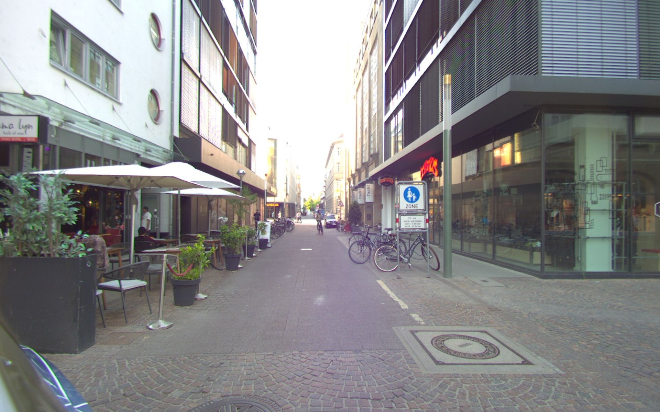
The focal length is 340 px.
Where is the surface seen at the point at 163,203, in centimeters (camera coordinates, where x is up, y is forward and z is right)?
(6, 1439, -677)

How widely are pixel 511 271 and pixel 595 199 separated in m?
2.52

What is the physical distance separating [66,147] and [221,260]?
5.11 meters

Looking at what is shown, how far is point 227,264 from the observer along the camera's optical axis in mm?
10290

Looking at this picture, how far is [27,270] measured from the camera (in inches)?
141

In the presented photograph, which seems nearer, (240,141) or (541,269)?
(541,269)

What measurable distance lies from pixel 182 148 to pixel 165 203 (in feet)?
7.84

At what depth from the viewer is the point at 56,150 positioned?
323 inches

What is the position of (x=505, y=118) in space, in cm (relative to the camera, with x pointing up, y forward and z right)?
(217, 886, 468)

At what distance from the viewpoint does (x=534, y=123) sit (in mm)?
9299

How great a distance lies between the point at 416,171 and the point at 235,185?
13.0 m

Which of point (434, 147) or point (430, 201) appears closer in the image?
point (430, 201)

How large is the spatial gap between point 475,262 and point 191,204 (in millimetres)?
13348

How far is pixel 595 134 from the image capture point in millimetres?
8063

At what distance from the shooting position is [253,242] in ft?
39.7

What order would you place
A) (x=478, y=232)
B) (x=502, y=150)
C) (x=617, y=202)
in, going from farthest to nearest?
(x=478, y=232)
(x=502, y=150)
(x=617, y=202)

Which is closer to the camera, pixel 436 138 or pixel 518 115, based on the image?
pixel 518 115

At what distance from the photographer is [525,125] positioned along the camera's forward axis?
964cm

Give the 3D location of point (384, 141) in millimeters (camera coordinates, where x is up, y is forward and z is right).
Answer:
(4186, 23377, 4053)

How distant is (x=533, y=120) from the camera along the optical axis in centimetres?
913

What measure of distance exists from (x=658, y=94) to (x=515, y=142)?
3.98 m

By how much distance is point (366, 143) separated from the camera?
34056 millimetres

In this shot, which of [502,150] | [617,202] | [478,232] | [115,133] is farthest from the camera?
[478,232]
